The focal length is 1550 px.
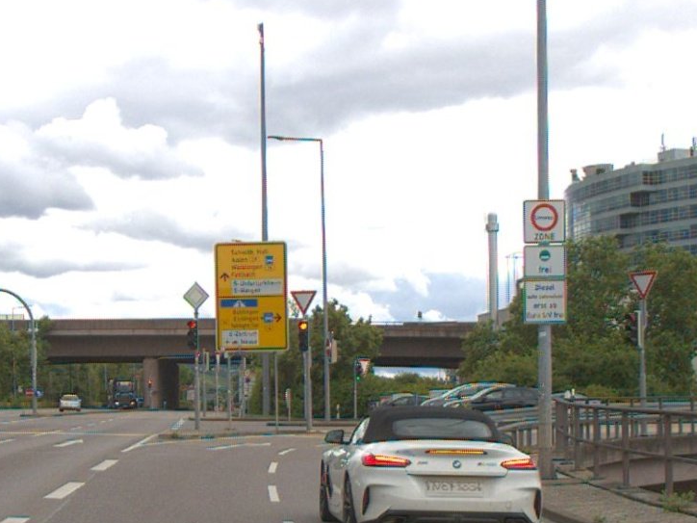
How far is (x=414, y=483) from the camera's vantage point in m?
14.2

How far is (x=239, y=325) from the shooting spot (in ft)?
159

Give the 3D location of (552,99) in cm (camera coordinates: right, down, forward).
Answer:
(288, -220, 2305)

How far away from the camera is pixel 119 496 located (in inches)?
801

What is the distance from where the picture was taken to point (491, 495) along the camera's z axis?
1427 centimetres

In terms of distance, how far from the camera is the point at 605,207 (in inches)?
902

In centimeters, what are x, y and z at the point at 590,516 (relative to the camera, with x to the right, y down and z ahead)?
(270, 274, 1774)

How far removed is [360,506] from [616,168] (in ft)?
31.8

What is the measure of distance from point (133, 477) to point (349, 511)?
9.51 metres

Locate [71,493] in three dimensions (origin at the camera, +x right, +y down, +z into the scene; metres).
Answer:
(-3.71, 2.97, 20.56)

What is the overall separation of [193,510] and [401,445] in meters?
4.70

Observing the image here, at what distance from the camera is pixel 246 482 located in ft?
78.0

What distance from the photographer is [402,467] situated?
1440 cm

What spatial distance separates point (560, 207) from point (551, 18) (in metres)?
2.61

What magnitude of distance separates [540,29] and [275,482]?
7.62 metres

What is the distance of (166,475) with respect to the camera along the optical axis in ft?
82.5

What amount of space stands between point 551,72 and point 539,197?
1712 mm

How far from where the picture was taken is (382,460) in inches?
576
